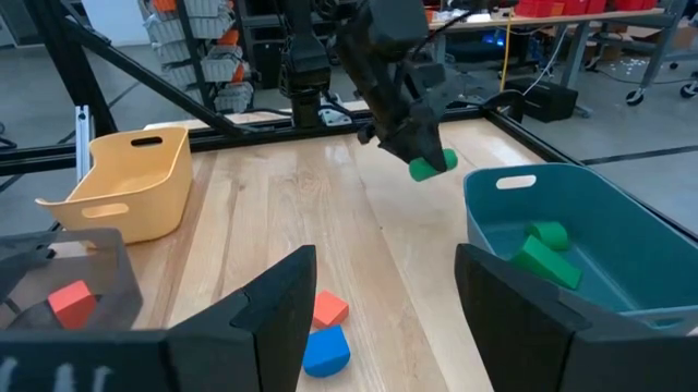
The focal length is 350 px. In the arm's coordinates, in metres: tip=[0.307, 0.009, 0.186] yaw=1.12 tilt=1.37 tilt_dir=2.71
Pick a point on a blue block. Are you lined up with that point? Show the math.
Blue block: pixel (325, 358)
Spot straight below the gripper: below the picture
Gap right in the picture ≈ -0.043 m
Gap up in the picture ≈ 0.085 m
Picture right, in the arm's axes = (cos(yaw), sin(yaw)) = (cos(1.12), sin(1.12)) = (0.436, 0.900)
Picture up, in the arm's axes = (-sin(yaw), cos(yaw)) = (-0.900, 0.436)
Move = gap right × picture right + gap up × picture up = -0.043 × (0.436, 0.900) + 0.085 × (-0.900, 0.436) = (-0.095, -0.002) m
Goal = tip + move = (0.307, 0.009) + (-0.095, -0.002) = (0.212, 0.007) m
Length of the move = √((-0.095)² + (-0.002)²) = 0.095 m
Lined up (within 0.02 m)? 0.095 ≥ 0.02, so no
